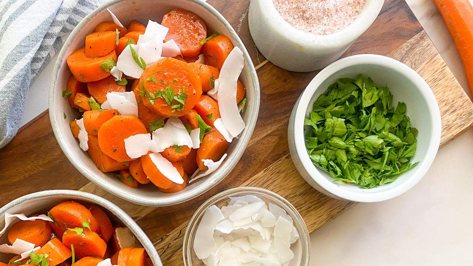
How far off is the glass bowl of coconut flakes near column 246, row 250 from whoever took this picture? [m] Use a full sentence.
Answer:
The depth of the glass bowl of coconut flakes near column 246, row 250 is 0.332 m.
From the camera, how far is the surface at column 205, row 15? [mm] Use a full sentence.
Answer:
From where the picture was taken, the surface at column 205, row 15 is about 302 mm away.
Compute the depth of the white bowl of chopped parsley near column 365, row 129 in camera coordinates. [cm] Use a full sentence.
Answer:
The distance from the camera to the white bowl of chopped parsley near column 365, row 129 is 32.7 cm.
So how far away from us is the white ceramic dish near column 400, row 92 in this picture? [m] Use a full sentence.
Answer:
The estimated depth of the white ceramic dish near column 400, row 92 from the camera is 0.336 m.
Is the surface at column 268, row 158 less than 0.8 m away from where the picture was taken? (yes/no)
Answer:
yes
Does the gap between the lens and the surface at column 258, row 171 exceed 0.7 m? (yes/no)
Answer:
no
